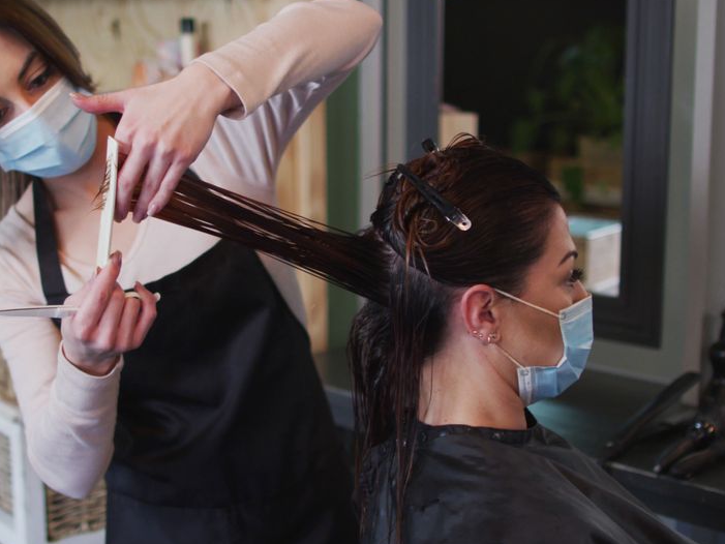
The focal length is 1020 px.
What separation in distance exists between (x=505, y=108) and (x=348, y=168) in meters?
0.46

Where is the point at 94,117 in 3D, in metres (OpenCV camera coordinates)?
(-0.39, -0.22, 1.47)

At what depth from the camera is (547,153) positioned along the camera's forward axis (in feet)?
9.19

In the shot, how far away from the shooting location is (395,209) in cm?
125

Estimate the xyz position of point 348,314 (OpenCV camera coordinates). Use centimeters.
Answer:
(-4, 11, 263)

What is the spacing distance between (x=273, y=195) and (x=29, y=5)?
454 mm

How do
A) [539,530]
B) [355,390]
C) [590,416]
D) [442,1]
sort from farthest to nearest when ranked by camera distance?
[442,1], [590,416], [355,390], [539,530]

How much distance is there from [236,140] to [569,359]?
1.97ft

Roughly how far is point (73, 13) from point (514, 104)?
4.16ft

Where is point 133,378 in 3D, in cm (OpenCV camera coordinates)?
(-34, 16, 149)

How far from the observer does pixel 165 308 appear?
147 centimetres

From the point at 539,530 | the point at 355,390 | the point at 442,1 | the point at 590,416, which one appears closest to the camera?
the point at 539,530

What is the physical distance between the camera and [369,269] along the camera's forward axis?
1290 mm

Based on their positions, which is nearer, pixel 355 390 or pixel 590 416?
pixel 355 390

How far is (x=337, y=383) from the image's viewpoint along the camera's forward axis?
2214 millimetres

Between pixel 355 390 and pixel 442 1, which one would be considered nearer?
pixel 355 390

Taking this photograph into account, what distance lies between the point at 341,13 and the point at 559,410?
94 centimetres

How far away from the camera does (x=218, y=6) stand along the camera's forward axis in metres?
2.50

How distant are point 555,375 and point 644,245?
2.86ft

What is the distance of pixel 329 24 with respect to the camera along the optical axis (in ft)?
4.58

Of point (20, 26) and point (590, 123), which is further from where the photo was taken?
point (590, 123)

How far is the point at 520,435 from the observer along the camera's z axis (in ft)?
4.29

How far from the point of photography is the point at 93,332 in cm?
110
